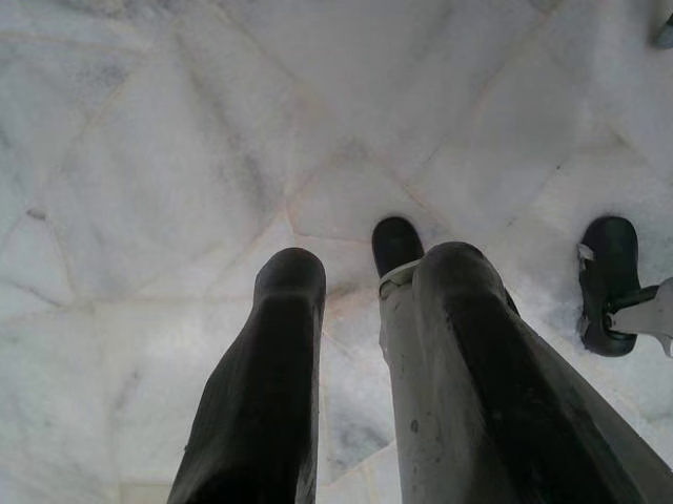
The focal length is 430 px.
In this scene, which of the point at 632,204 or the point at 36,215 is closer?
the point at 632,204

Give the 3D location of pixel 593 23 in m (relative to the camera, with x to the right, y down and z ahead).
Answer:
(0.310, -0.280, 0.519)

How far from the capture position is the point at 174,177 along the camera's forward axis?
0.605m

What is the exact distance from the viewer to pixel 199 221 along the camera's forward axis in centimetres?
61.1

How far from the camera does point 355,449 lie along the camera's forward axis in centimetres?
63.1

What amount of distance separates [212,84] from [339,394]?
0.467 m

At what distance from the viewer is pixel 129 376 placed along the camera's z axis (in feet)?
2.166

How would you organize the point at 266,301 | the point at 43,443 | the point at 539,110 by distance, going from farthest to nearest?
the point at 43,443, the point at 539,110, the point at 266,301

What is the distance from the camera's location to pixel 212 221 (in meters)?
0.609

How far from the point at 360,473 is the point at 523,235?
1.357 feet

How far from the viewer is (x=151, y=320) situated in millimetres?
643

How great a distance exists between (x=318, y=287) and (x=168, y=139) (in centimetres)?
58.1

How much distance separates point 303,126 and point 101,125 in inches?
11.31

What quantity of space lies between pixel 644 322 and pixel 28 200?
0.830m

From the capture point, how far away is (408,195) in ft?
1.883

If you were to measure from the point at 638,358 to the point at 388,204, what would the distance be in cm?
39.3

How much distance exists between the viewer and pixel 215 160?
59.5 centimetres

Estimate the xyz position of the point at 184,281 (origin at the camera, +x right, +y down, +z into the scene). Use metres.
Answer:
(-0.226, 0.043, 0.628)

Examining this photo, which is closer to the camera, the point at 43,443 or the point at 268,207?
the point at 268,207

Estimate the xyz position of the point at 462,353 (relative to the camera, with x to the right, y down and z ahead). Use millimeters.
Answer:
(19, 16, 66)

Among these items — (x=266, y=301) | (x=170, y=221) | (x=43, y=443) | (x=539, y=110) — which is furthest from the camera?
(x=43, y=443)

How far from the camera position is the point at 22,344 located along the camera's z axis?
67.6 centimetres

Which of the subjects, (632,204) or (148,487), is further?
(148,487)
